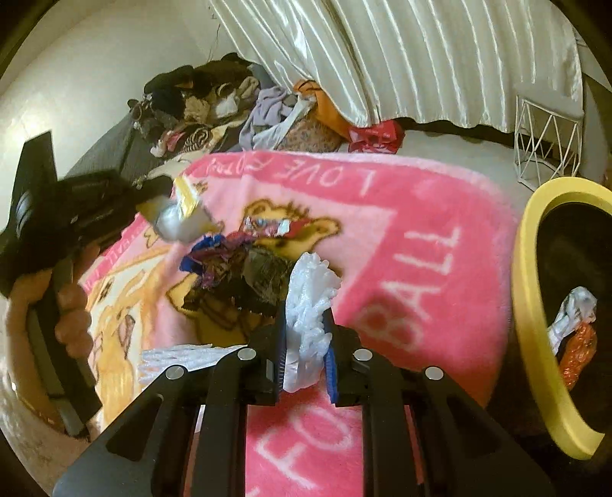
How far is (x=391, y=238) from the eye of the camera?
205 mm

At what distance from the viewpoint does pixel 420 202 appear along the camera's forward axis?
21.1cm

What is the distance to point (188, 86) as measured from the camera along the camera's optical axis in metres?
1.107

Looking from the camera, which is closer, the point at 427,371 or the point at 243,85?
the point at 427,371

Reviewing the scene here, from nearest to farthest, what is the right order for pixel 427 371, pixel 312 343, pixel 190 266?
1. pixel 427 371
2. pixel 312 343
3. pixel 190 266

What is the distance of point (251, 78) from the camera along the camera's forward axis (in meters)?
1.378

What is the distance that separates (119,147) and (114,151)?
0.059 metres

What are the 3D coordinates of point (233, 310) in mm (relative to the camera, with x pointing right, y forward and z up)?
(-71, 221, -59)

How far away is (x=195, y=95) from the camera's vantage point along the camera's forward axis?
1.197 meters

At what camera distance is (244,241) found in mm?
216

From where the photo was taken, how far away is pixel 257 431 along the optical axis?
128mm

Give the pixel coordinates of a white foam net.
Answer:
[310, 301]

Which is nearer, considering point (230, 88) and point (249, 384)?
point (249, 384)

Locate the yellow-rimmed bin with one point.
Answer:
[531,290]

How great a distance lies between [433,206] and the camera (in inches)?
7.94

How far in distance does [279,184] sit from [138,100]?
219.2 cm

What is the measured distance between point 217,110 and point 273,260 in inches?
63.33

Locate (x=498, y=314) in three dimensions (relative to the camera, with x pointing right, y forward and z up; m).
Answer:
(0.142, 0.124, -0.047)

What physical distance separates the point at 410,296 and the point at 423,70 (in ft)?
4.141
